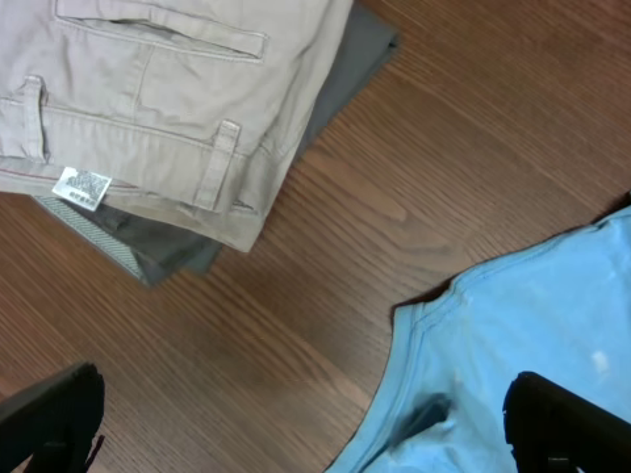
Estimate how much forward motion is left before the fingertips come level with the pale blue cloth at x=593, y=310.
Approximately 18.3 cm.
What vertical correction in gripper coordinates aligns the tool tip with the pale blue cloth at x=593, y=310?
Down 11.1 cm.
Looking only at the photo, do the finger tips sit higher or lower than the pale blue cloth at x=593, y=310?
Lower.
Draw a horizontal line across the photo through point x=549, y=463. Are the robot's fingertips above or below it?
Above.
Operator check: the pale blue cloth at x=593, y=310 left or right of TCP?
Right.
